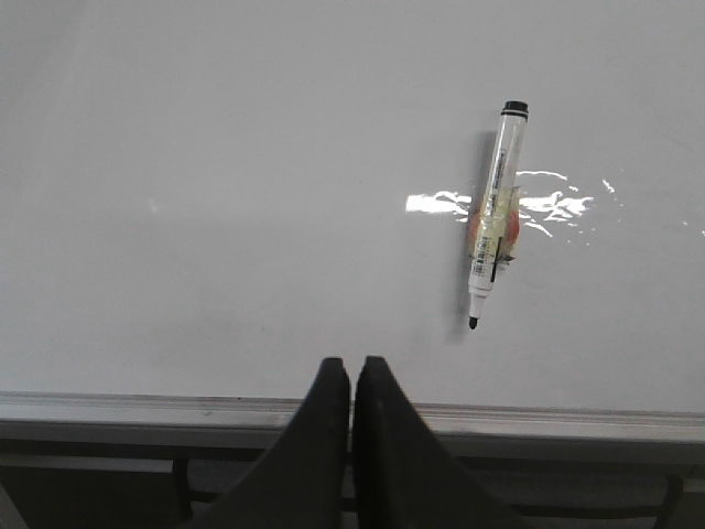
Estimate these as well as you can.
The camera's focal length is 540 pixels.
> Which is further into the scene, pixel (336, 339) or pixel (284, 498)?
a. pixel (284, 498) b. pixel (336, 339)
b
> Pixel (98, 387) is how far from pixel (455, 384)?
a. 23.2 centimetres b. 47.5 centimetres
a
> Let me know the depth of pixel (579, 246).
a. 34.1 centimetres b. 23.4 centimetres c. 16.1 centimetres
a
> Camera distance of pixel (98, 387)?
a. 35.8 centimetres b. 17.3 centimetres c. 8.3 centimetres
a
